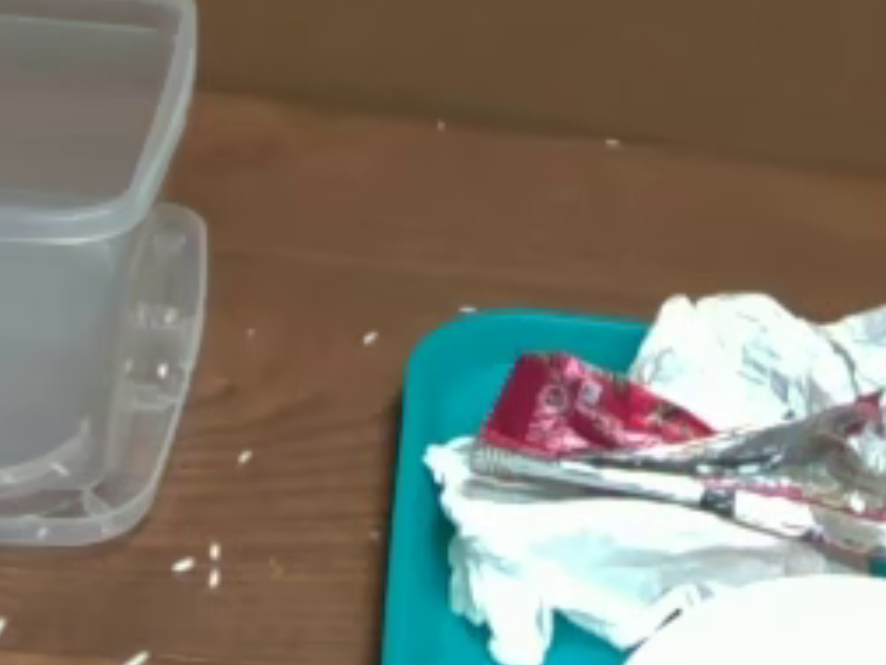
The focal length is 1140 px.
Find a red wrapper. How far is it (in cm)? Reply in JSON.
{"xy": [572, 411], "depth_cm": 33.0}
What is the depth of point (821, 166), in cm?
63.7
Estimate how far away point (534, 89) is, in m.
0.616
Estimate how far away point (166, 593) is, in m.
0.314
